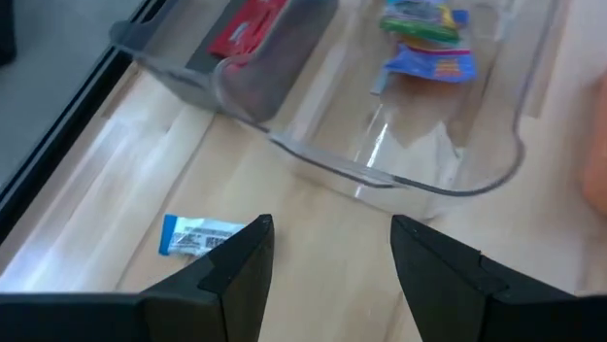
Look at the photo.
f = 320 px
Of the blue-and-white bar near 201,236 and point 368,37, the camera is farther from point 368,37.
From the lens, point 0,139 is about 155.9 centimeters away.
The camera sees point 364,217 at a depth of 24.7 centimeters.
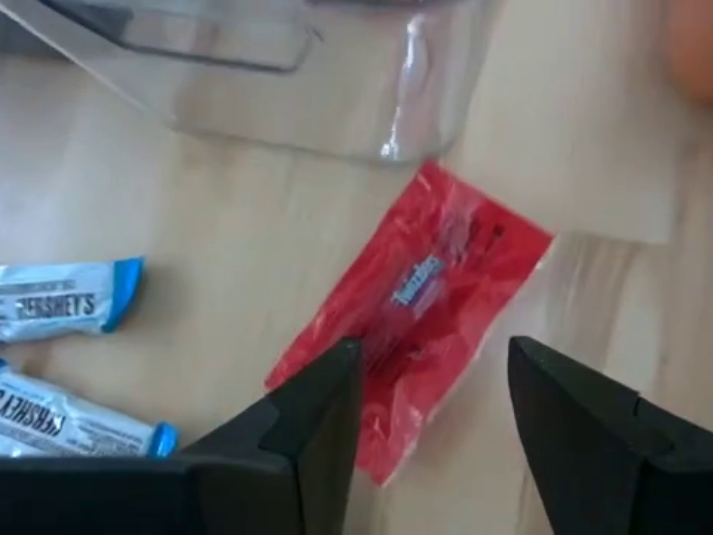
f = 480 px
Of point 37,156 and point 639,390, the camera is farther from point 37,156.
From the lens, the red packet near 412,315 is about 18.4 centimeters away.
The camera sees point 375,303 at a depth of 18.7 centimeters.
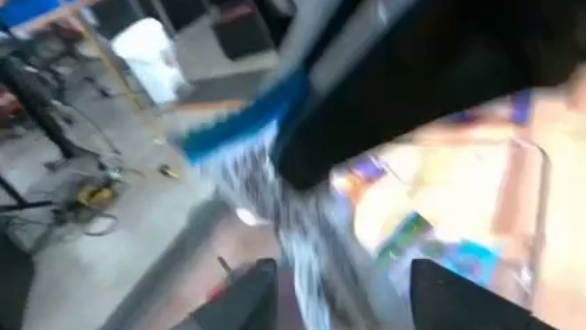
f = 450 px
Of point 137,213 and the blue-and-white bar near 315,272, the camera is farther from point 137,213.
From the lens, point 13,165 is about 412.2 centimeters away.
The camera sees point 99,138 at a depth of 384.7 centimeters.
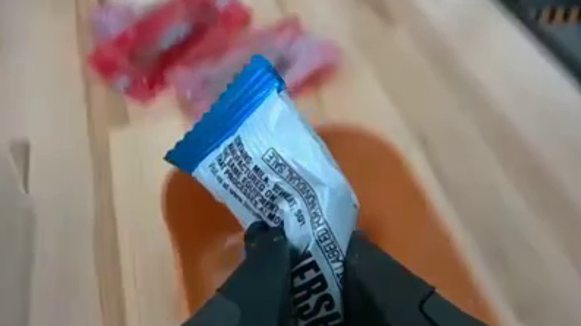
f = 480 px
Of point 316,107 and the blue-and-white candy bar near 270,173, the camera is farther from point 316,107.
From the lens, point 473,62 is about 35.0 centimeters away.
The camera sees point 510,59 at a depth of 35.6 centimeters.
